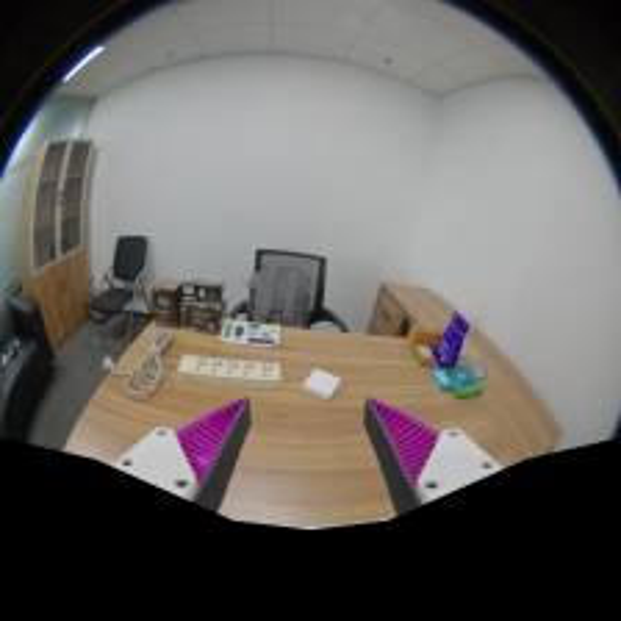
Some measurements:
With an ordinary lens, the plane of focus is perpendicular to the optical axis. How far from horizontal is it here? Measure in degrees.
65
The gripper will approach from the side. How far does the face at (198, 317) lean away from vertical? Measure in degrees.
2
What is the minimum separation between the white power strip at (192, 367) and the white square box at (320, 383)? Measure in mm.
55
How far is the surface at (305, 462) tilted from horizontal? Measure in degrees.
0
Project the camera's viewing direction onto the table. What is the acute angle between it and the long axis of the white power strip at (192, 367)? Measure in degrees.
77
